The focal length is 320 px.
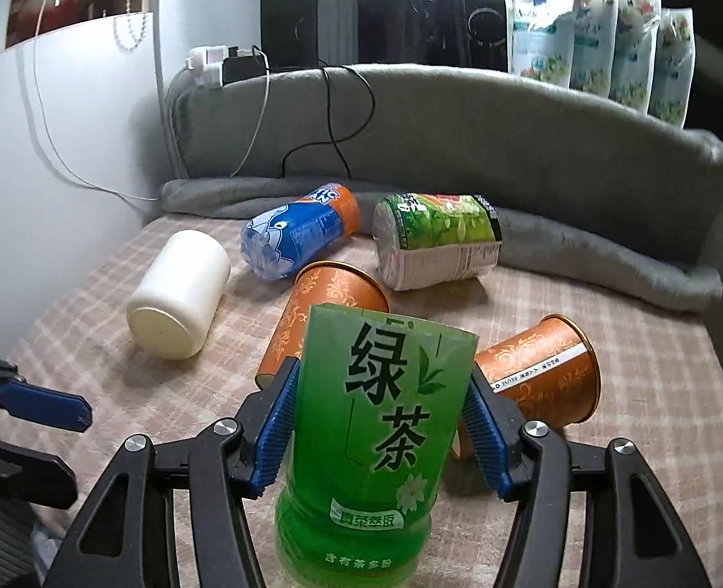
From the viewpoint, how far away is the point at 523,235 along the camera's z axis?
0.294m

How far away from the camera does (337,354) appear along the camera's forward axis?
8.7cm

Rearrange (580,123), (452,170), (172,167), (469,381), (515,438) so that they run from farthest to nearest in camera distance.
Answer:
(172,167) > (452,170) > (580,123) > (469,381) > (515,438)

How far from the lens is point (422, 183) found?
13.92 inches

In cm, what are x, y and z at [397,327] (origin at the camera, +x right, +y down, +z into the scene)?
(0.9, 0.9, 8.3)

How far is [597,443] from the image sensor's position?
153 millimetres

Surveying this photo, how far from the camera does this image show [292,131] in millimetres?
374

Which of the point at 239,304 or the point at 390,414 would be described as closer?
the point at 390,414

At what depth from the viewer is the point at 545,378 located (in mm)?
137

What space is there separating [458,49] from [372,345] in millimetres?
1130

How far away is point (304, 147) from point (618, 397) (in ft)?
1.424

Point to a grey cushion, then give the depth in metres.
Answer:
(479, 128), 0.289 metres

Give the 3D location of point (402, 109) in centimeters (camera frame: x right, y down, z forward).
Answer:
(4.4, -20.3, 30.9)

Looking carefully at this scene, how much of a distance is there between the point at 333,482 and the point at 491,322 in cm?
20.8

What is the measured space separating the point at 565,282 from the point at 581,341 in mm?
181

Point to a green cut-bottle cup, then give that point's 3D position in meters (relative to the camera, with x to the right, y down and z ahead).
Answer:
[375,450], at (0.004, 0.044, 0.083)

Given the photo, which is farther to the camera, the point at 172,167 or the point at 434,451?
the point at 172,167

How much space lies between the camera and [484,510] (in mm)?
136

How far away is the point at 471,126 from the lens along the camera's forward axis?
0.291 m
